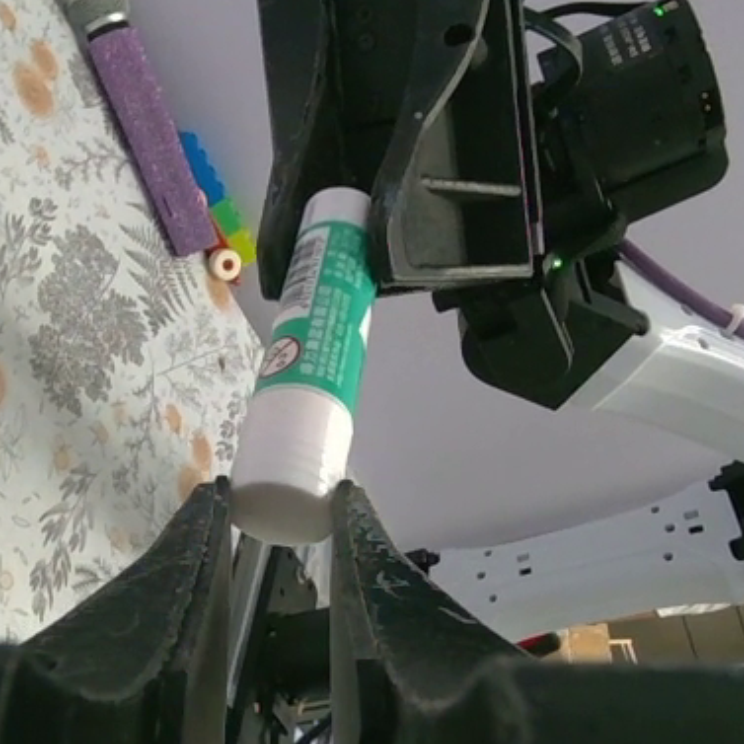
Looking at the glue stick, how wide is it? -> approximately 18 millimeters
